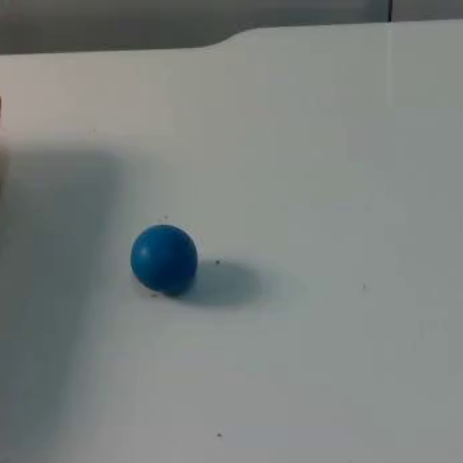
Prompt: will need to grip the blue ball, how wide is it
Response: 4.1 centimetres wide.

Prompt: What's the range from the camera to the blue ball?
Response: Roughly 50.0 centimetres.

